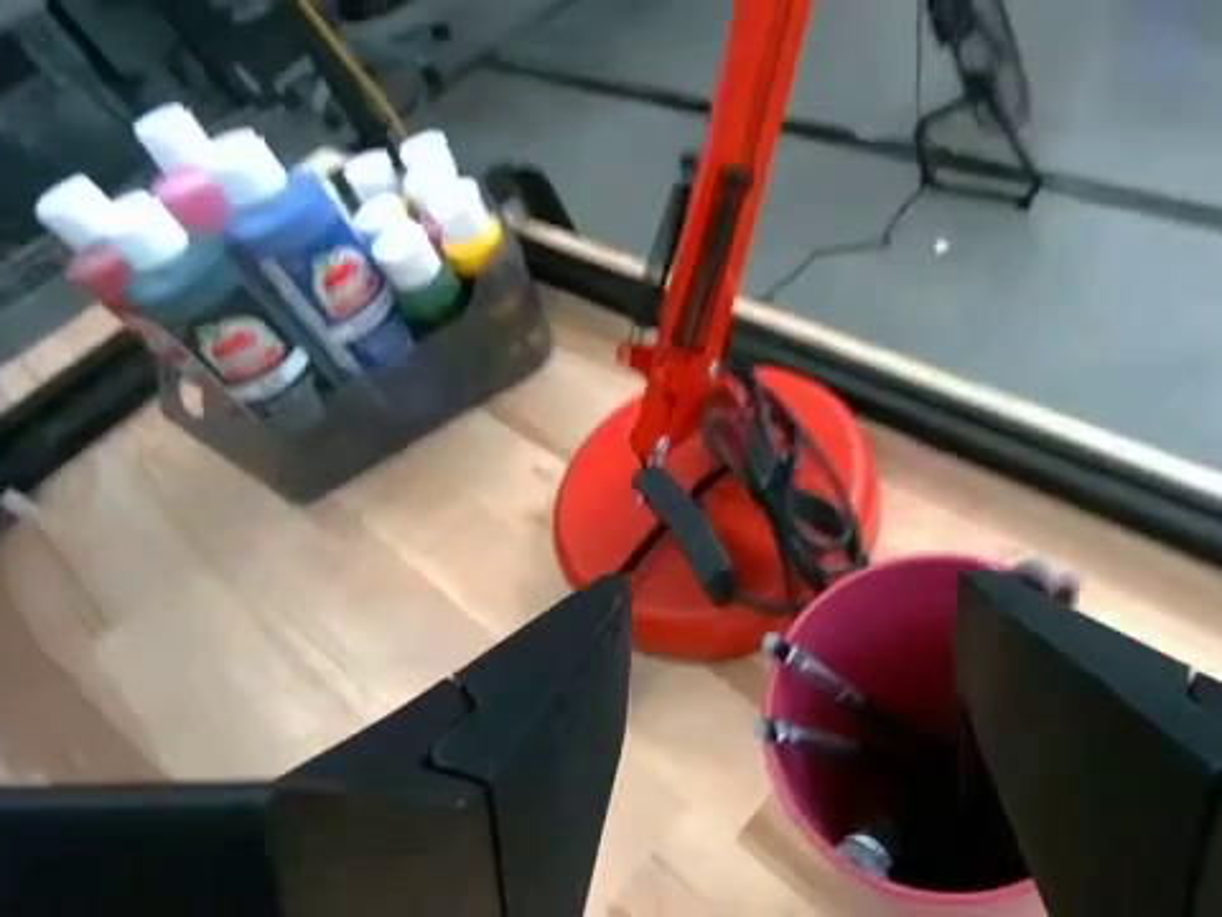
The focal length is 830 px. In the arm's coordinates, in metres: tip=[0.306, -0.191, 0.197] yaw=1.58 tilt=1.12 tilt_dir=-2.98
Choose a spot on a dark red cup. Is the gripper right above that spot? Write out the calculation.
Dark red cup: pixel (920, 762)
Going straight down, the gripper lands: below the picture
Offset right in the picture: about 0.002 m
Offset up in the picture: about 0.029 m
Picture right, in the arm's axes = (cos(yaw), sin(yaw)) = (cos(1.58), sin(1.58)) = (-0.009, 1.000)
Picture up, in the arm's axes = (-sin(yaw), cos(yaw)) = (-1.000, -0.009)
Move = offset right * picture right + offset up * picture up = 0.002 * (-0.009, 1.000) + 0.029 * (-1.000, -0.009) = (-0.029, 0.002) m
New position = tip + move = (0.306, -0.191) + (-0.029, 0.002) = (0.277, -0.189) m
Length of the move = sqrt((-0.029)^2 + 0.002^2) = 0.029 m
Lined up (within 0.02 m)? 0.029 >= 0.02, so no
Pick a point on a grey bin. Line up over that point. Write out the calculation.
Grey bin: pixel (383, 406)
Going straight down, the gripper lands: below the picture
Offset right in the picture: about -0.252 m
Offset up in the picture: about 0.257 m
Picture right, in the arm's axes = (cos(yaw), sin(yaw)) = (cos(1.58), sin(1.58)) = (-0.009, 1.000)
Picture up, in the arm's axes = (-sin(yaw), cos(yaw)) = (-1.000, -0.009)
Move = offset right * picture right + offset up * picture up = -0.252 * (-0.009, 1.000) + 0.257 * (-1.000, -0.009) = (-0.255, -0.254) m
New position = tip + move = (0.306, -0.191) + (-0.255, -0.254) = (0.051, -0.445) m
Length of the move = sqrt((-0.255)^2 + (-0.254)^2) = 0.360 m
Lined up to begin with (within 0.02 m)? 0.360 >= 0.02, so no
